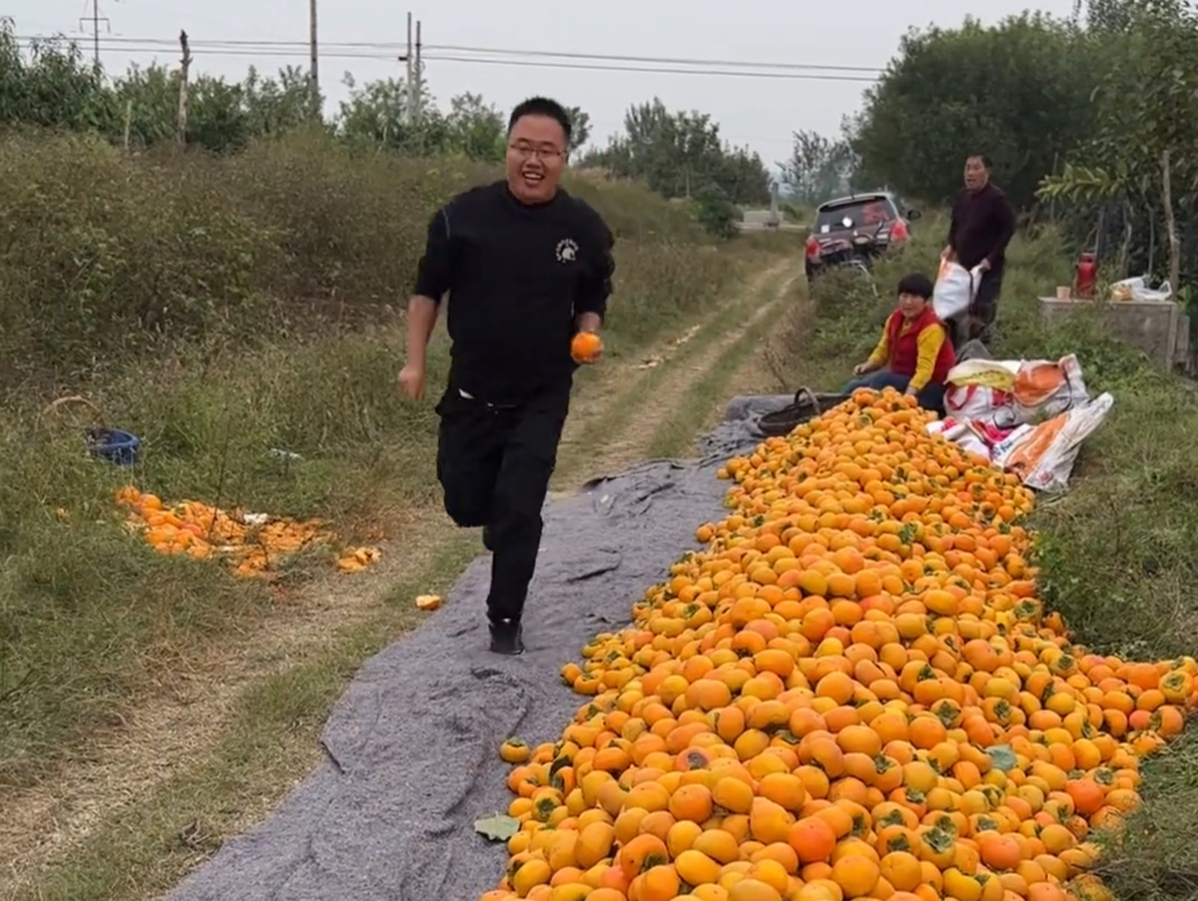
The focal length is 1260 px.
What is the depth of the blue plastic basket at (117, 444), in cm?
659.8
